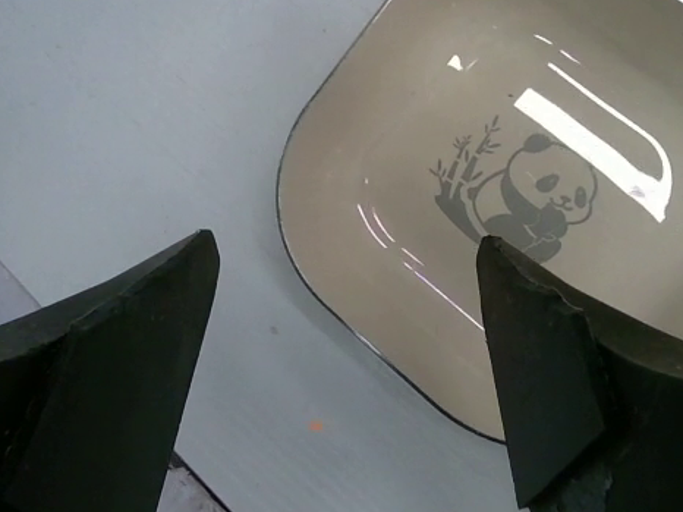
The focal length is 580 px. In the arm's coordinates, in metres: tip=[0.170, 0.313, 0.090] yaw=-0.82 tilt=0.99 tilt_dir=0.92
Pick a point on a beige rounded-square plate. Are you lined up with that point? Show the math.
Beige rounded-square plate: at (534, 96)
Spot straight below the gripper: (399, 244)
Gap right in the image ≈ 0.050 m
Gap up in the image ≈ 0.054 m
Image right, in the arm's axes = (cos(yaw), sin(yaw)) = (cos(-0.82), sin(-0.82)) = (0.682, -0.731)
Image up, in the arm's axes = (-sin(yaw), cos(yaw)) = (0.731, 0.682)
Move = gap right * image right + gap up * image up = 0.050 * (0.682, -0.731) + 0.054 * (0.731, 0.682) = (0.074, 0.000) m
Target = tip + move = (0.170, 0.313) + (0.074, 0.000) = (0.244, 0.313) m
Distance to move = sqrt(0.074^2 + 0.000^2) = 0.074 m
Lined up (within 0.02 m)? 0.074 >= 0.02, so no
